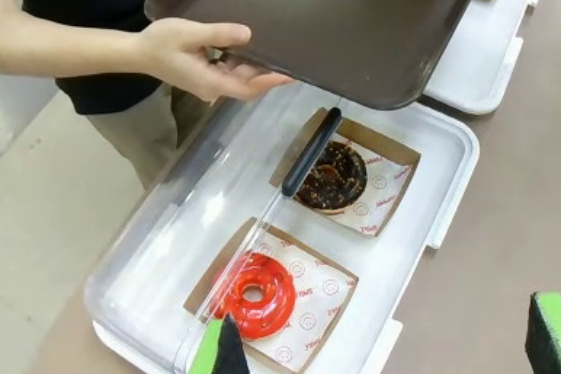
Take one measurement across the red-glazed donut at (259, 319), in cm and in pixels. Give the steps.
True span ≈ 7.3 cm
Edge pixels: (230, 285), (291, 314)
Apparent span = √((291 − 230)² + (314 − 285)²) = 68 px
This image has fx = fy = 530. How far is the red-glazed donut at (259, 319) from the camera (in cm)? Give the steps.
Distance = focal length × true span / apparent span = 530 × 7.3 / 68 = 56.9 cm
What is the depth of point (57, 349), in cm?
54.9
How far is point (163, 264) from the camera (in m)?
0.582
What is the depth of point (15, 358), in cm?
130.3
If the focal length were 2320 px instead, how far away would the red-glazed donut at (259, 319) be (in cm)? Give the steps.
Distance = focal length × true span / apparent span = 2320 × 7.3 / 68 = 249.1 cm
